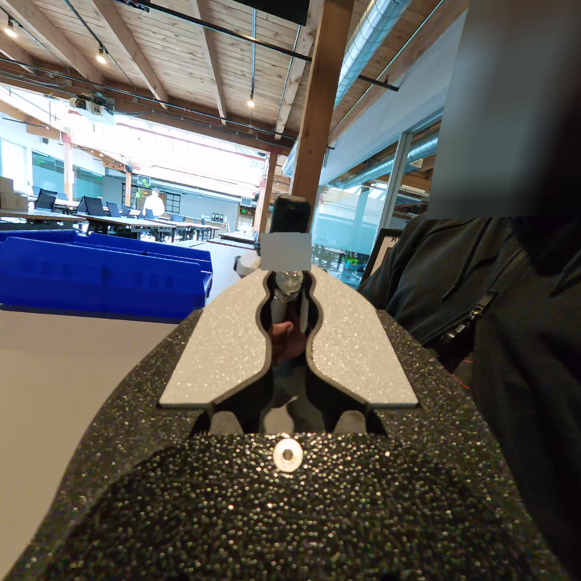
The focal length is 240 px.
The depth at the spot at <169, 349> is eight centimetres.
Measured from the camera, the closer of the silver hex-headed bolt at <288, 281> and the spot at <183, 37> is the silver hex-headed bolt at <288, 281>.
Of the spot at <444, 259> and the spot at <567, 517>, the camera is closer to the spot at <567, 517>.
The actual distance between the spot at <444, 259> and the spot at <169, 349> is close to thirty-three centimetres.
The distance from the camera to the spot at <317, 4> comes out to two hundred thirty-one centimetres.
